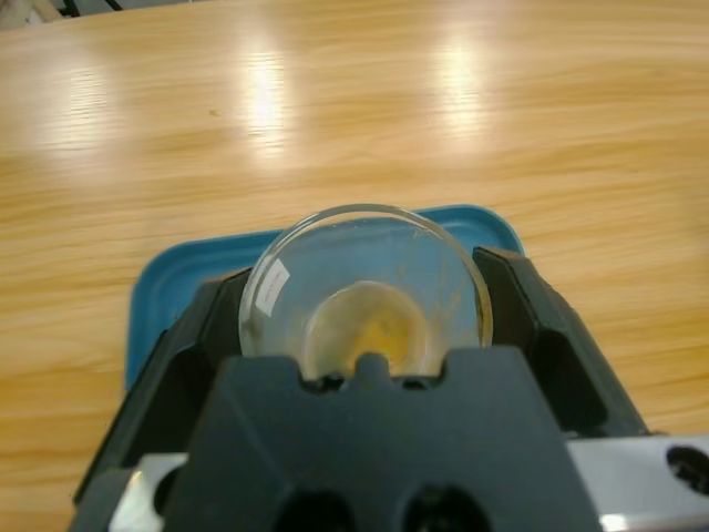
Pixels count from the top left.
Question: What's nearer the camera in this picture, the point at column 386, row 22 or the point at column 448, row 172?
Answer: point at column 448, row 172

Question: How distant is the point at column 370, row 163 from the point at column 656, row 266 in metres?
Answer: 0.205

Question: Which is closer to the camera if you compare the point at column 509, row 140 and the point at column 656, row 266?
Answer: point at column 656, row 266

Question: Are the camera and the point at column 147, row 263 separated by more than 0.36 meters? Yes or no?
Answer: no

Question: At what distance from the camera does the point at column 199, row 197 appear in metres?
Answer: 0.233

